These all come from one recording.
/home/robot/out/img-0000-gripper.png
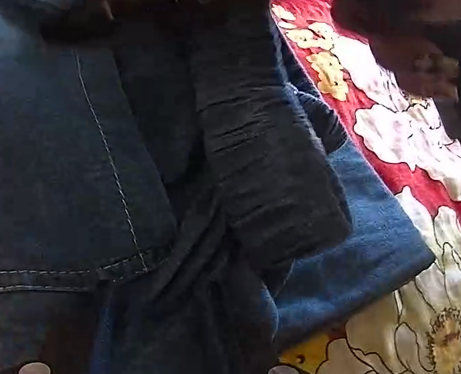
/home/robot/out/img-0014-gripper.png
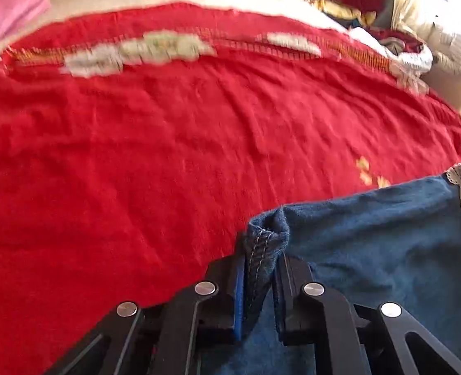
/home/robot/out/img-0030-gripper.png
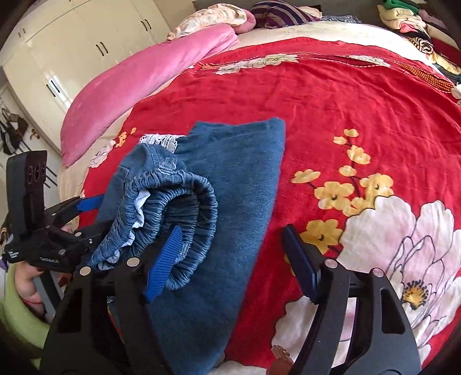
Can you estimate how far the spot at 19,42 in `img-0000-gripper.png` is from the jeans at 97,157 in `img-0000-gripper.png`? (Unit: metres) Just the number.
0.062

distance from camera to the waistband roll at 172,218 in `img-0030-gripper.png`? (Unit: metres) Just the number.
0.117

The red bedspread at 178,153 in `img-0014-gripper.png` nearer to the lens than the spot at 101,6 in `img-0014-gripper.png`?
yep

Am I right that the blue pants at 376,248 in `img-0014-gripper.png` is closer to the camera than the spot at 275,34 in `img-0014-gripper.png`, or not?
yep

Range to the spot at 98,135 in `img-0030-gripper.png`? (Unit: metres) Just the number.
0.550

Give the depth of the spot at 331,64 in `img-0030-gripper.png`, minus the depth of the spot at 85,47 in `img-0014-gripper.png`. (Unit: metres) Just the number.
-0.051

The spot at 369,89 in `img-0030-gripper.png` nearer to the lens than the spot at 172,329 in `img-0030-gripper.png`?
nope

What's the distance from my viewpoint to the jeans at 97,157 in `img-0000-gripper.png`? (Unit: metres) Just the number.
0.125

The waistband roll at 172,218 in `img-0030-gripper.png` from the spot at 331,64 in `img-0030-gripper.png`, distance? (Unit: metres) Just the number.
0.356

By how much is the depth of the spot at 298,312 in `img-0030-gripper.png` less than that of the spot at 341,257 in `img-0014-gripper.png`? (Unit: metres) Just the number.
0.056

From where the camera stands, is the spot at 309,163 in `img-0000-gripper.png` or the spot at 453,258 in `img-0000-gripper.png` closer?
spot at 309,163 in `img-0000-gripper.png`

